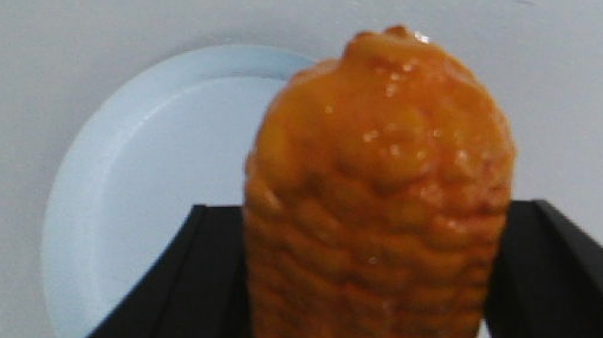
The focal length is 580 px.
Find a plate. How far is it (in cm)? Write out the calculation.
Location: (129, 175)
Opposite edges: (41, 266), (288, 51)
Size in pixels = √((288 - 41)² + (266 - 51)²) = 327 px
Physical size ≈ 15.2 cm
Depth = focal length · physical size / size in pixels = 580 · 15.2 / 327 = 27.0 cm
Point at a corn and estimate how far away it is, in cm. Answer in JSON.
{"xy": [382, 140], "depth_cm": 8.7}
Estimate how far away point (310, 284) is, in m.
0.091
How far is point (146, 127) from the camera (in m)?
0.291
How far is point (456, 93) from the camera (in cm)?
9.5
